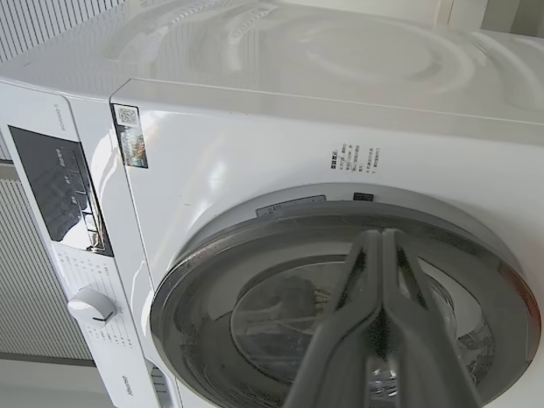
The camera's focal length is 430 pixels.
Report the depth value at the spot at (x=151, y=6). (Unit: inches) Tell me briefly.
From the lens, the spot at (x=151, y=6) is about 24.7 in away.
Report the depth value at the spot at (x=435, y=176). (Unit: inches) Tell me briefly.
From the lens, the spot at (x=435, y=176) is about 15.0 in away.
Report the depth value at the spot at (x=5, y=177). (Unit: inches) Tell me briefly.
From the lens, the spot at (x=5, y=177) is about 65.9 in away.
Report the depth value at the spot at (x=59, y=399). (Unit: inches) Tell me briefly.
From the lens, the spot at (x=59, y=399) is about 83.1 in away.
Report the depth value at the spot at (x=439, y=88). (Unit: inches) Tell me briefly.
From the lens, the spot at (x=439, y=88) is about 16.8 in away.
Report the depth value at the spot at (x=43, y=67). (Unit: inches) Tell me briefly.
From the lens, the spot at (x=43, y=67) is about 17.9 in away.
